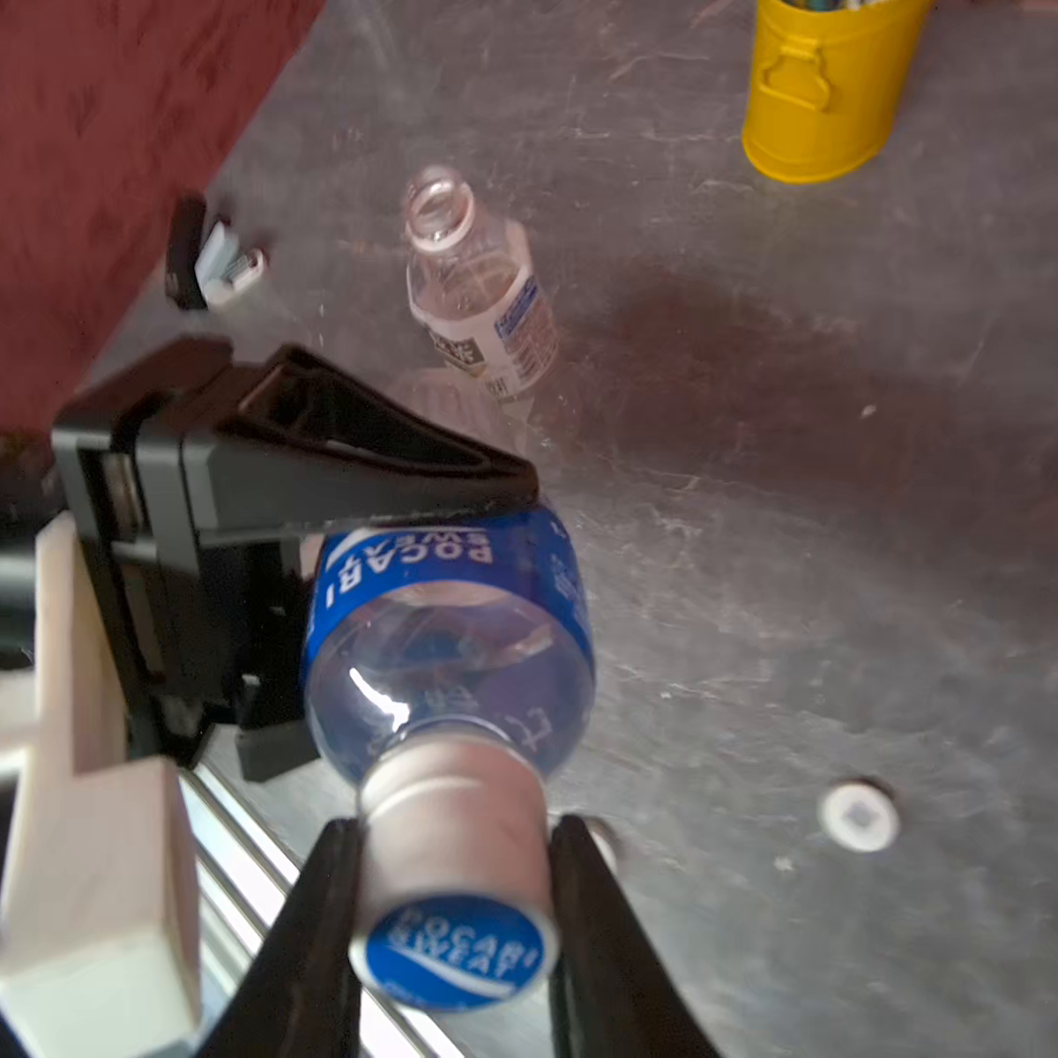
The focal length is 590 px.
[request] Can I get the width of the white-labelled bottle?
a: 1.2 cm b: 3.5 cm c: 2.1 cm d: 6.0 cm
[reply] d
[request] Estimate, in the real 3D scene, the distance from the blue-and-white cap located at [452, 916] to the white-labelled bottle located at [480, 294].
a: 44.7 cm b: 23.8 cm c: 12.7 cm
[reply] b
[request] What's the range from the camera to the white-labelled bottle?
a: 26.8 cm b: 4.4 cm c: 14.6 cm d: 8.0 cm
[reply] a
